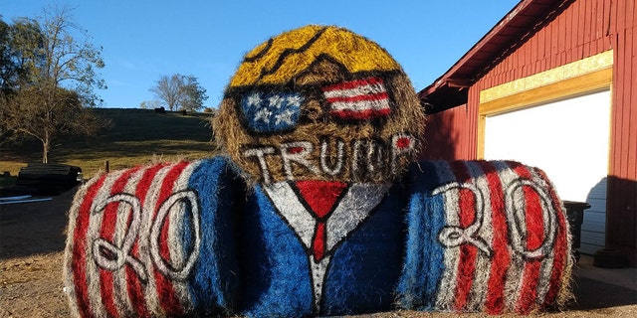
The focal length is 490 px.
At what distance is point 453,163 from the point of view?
430 cm

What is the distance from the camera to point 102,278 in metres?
3.56

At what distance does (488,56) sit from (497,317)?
676 cm

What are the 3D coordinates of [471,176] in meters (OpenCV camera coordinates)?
(1.25, 0.14, 4.04)

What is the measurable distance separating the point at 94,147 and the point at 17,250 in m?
25.7

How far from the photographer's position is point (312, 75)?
3.68m

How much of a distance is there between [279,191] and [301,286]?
0.73 metres

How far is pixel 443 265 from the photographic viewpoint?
3.75 meters

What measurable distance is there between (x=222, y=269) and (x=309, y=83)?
1494 millimetres

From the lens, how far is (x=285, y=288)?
12.1 feet

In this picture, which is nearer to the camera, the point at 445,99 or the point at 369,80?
the point at 369,80

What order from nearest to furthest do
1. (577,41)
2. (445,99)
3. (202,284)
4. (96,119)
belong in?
(202,284), (577,41), (445,99), (96,119)

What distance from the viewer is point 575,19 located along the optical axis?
283 inches

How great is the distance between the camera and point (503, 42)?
29.0 feet

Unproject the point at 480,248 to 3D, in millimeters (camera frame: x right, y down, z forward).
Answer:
(1231, 686, 3750)

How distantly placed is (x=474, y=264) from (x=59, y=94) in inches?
1044

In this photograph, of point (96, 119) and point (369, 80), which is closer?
point (369, 80)

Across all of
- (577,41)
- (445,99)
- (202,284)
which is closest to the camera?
(202,284)

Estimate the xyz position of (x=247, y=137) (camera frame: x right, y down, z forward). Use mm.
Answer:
(-520, -156, 3598)

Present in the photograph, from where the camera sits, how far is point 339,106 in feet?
11.8

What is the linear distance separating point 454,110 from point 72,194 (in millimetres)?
11598

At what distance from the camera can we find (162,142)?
32.9 m

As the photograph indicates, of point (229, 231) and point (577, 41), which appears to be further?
point (577, 41)
